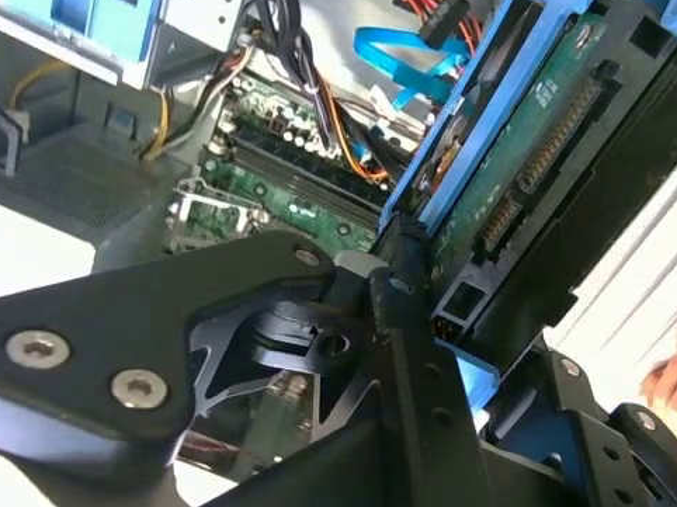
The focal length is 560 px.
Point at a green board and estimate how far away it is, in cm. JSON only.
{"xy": [527, 127], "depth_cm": 11.9}
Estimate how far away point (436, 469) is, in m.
0.074
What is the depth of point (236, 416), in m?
0.440
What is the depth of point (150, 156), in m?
0.436
